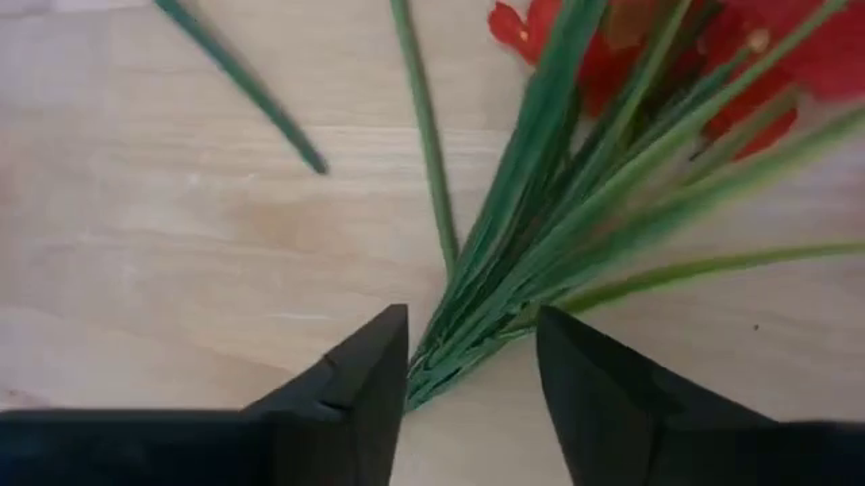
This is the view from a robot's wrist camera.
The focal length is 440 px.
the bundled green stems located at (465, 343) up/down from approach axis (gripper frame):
down: 0.7 in
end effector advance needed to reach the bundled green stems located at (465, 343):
0.6 in
